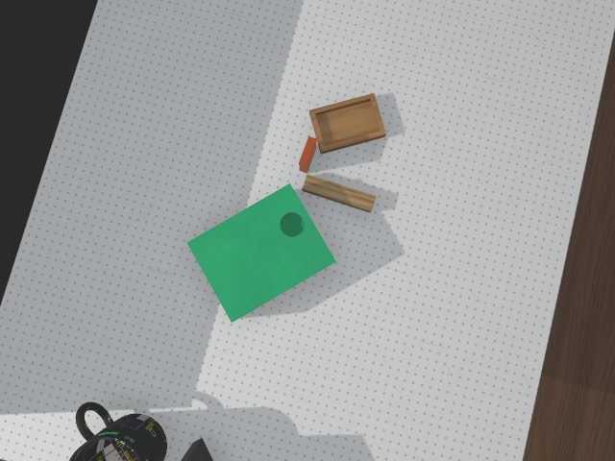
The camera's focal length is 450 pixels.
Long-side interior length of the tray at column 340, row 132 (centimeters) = 8.2
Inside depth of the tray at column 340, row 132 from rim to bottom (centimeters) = 0.8
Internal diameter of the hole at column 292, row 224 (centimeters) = 3.2
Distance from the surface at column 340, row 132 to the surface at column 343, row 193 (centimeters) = 9.1
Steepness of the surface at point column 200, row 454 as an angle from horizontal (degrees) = 90
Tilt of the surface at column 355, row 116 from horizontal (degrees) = 0
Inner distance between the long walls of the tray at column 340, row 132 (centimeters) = 4.9
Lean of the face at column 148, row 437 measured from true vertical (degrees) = 1
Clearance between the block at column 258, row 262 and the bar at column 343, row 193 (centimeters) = 1.3
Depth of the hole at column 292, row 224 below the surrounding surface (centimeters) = 1.4
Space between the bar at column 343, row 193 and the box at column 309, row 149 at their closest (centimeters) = 0.4
